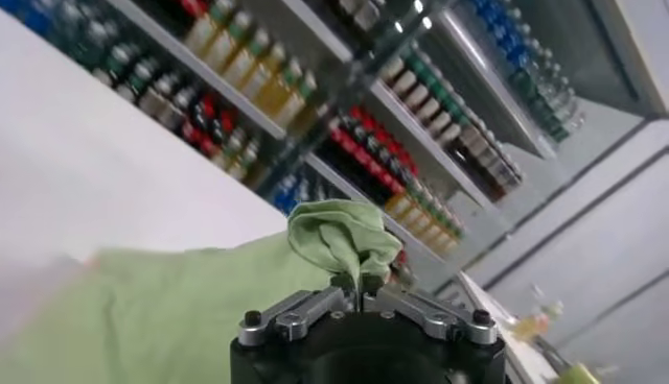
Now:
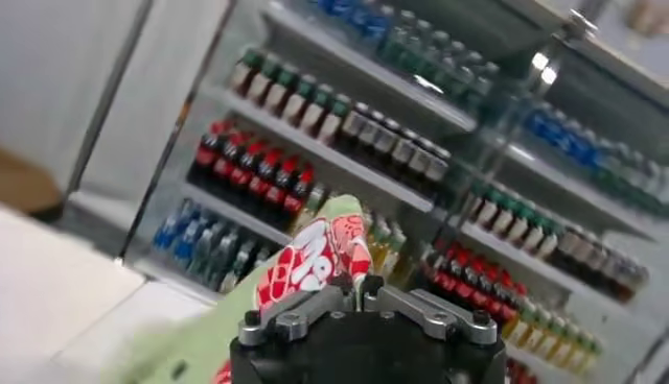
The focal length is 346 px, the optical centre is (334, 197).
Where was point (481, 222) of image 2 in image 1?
[396, 90]
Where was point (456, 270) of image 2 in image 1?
[358, 134]
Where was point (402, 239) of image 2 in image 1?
[313, 86]
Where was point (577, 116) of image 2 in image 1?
[522, 9]
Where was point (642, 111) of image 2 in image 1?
[579, 19]
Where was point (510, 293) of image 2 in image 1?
[403, 170]
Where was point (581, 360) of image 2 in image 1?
[445, 241]
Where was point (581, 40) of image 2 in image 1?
out of view
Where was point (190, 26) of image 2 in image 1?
out of view
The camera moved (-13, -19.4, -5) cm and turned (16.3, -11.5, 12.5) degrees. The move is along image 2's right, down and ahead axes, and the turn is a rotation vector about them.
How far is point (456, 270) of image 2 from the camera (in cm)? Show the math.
In image 1: (358, 134)
Lens distortion: small
Corrected for the turn = (358, 134) rotated by (-16.3, 11.5, -12.5) degrees = (425, 221)
Parallax in y = 221 - 270 = -49 px
Pixels from centre = 221 - 197 = 24 px
Depth = (focal length × move down - pixels from centre × move ahead) / parallax = (346 × (-19.4) - 24 × (-5)) / (-49) = (-6712.4 - (-120)) / (-49) = -6592.4 / (-49) = 134.5 cm
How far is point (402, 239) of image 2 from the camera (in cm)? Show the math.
In image 1: (313, 86)
Lens distortion: small
Corrected for the turn = (313, 86) rotated by (-16.3, 11.5, -12.5) degrees = (370, 187)
Parallax in y = 187 - 239 = -52 px
Pixels from centre = 187 - 197 = -10 px
Depth = (focal length × move down - pixels from centre × move ahead) / parallax = (346 × (-19.4) - (-10) × (-5)) / (-52) = (-6712.4 - 50) / (-52) = -6762.4 / (-52) = 130.0 cm
